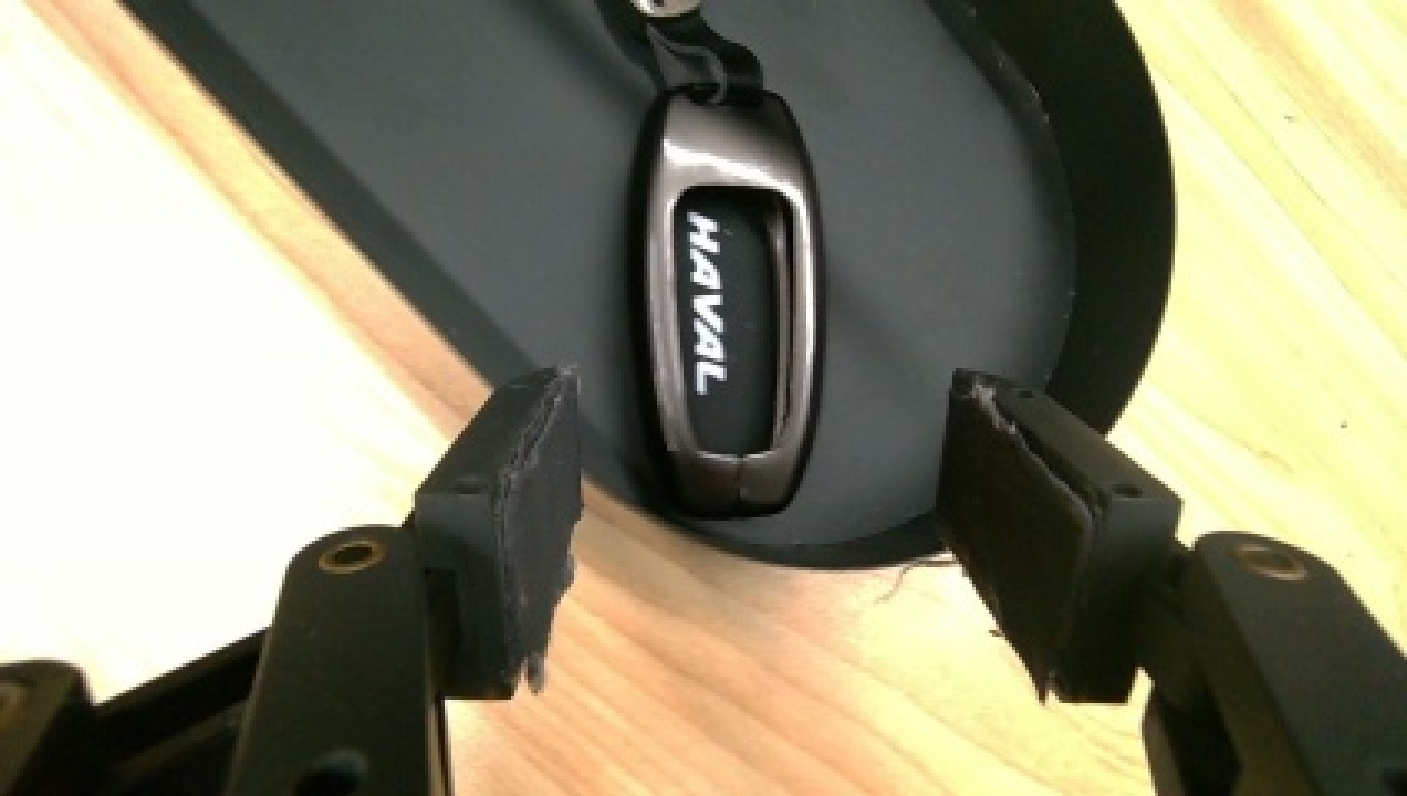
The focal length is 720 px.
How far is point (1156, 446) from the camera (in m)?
0.190
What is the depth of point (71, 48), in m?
0.141
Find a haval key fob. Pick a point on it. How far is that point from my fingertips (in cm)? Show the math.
Where the fingertips would meet: at (759, 439), depth: about 11.2 cm
Haval key fob: at (731, 187), depth: about 14.5 cm
Forward = object depth - fingertip depth = 14.5 - 11.2 = 3.3 cm
Right of the fingertips: about -0.3 cm
Down from the fingertips: about -4.9 cm
Straight-line distance = sqrt(forward^2 + right^2 + down^2) = sqrt(3.3^2 + (-0.3)^2 + (-4.9)^2) = 5.9 cm
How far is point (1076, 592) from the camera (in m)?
0.072
